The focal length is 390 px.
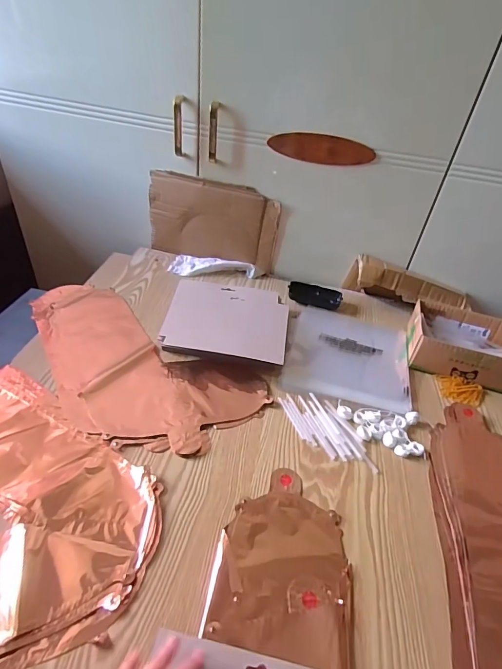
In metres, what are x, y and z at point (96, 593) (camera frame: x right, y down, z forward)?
(-0.151, 0.254, 0.377)

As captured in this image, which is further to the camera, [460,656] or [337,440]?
[337,440]

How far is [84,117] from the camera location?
3.292 feet

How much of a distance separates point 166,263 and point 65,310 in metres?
0.248

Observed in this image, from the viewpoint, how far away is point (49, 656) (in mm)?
342

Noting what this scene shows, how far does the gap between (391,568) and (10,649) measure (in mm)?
381

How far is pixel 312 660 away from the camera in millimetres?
357

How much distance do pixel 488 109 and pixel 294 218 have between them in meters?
0.504

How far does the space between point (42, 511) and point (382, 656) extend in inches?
15.00

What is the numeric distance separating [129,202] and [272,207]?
0.603 metres

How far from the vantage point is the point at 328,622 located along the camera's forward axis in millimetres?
381

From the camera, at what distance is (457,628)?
391mm

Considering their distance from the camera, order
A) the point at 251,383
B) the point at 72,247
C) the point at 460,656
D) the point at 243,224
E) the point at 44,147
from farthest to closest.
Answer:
1. the point at 72,247
2. the point at 44,147
3. the point at 243,224
4. the point at 251,383
5. the point at 460,656

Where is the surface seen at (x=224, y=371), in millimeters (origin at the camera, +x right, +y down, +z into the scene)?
(-43, 60, 628)

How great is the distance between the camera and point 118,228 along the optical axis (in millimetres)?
1219

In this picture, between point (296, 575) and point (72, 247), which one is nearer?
point (296, 575)

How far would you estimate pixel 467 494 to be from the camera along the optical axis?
500 mm

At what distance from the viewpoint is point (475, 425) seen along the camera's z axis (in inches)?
23.16

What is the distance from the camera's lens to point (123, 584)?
38.6cm

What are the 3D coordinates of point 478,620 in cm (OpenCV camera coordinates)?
(23.3, 29.3, 39.5)

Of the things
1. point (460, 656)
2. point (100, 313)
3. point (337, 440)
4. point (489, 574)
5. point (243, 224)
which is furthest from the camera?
point (243, 224)

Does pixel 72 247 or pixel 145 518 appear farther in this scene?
pixel 72 247

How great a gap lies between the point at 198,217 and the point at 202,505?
0.591 meters
